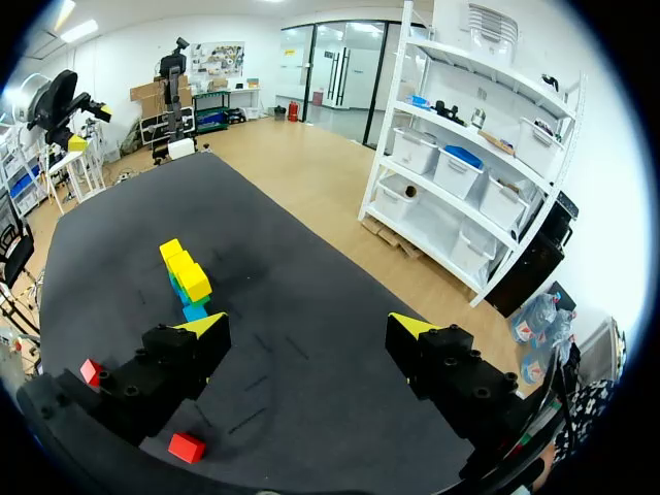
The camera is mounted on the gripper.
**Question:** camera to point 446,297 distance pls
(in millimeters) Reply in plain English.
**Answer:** The distance from the camera to point 446,297 is 1219 millimeters.

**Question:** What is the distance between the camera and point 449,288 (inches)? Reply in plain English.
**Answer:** In camera coordinates, point 449,288 has a depth of 50.4 inches.

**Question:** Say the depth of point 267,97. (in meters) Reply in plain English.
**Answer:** The estimated depth of point 267,97 from the camera is 3.587 meters.

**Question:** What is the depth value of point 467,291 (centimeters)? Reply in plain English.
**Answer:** The distance between the lens and point 467,291 is 126.2 centimeters.

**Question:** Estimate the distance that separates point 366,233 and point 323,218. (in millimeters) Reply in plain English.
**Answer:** The estimated distance from point 323,218 to point 366,233 is 352 millimeters.

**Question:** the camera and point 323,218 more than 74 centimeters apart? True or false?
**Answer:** True.

